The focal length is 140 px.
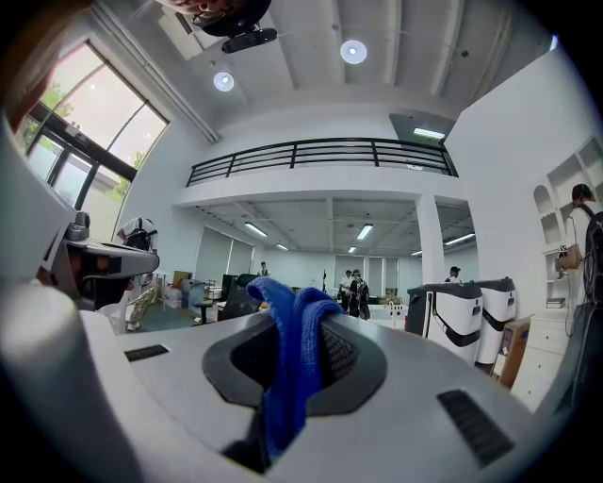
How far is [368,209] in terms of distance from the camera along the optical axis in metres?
2.919

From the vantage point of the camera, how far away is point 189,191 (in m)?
2.793

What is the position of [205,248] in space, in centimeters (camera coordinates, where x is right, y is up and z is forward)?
(-314.8, -31.0, 405.6)

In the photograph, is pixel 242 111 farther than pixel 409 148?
Yes

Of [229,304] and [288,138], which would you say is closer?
[229,304]

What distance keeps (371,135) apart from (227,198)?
3.216m

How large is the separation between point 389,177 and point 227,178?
2.949 metres

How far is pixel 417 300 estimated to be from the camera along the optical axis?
1140 millimetres

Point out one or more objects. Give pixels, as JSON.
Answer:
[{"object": "blue cloth", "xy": [288, 377]}]

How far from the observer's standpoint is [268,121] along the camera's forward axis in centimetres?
307.7

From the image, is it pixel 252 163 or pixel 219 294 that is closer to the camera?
pixel 252 163

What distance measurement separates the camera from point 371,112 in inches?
99.82

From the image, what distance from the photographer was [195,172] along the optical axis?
3.169m

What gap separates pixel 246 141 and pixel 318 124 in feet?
6.150

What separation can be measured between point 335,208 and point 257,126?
303.4 cm

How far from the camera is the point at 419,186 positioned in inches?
68.78

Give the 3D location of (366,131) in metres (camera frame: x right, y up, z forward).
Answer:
(1.331, 2.287, 2.461)

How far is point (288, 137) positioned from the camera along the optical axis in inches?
111.47
